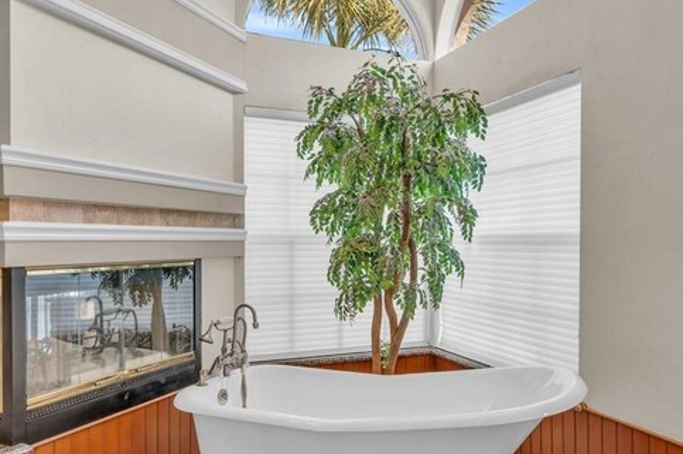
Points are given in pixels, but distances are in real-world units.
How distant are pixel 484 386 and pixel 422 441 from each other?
698 mm

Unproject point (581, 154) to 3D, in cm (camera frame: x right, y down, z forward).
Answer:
(116, -35, 250)

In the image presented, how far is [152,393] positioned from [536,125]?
2449mm

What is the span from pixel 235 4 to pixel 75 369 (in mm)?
2247

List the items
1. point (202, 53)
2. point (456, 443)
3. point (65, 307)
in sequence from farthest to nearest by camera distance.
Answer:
point (202, 53), point (65, 307), point (456, 443)

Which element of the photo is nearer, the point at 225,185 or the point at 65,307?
the point at 65,307

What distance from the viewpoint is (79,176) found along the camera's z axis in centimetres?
234

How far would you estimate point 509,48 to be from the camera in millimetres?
2969

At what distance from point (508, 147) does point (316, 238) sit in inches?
53.5

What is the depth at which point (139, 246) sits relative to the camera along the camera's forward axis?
2.62 metres

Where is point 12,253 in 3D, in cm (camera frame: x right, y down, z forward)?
(-123, 10, 206)

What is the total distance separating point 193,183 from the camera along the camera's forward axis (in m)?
2.92

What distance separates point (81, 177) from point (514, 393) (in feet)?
7.11

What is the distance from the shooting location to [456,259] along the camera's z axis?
2849mm

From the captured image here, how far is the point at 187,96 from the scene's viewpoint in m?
2.96

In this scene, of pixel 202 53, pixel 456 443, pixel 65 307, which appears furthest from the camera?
pixel 202 53

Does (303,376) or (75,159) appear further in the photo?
(303,376)

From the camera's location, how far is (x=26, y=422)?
6.89 ft

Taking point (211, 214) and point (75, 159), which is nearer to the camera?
point (75, 159)

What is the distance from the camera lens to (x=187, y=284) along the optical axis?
2.98 metres

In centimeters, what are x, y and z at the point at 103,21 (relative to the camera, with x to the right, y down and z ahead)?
(-103, -89, 244)

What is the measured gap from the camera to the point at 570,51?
8.39 feet

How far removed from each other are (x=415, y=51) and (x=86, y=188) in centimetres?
246
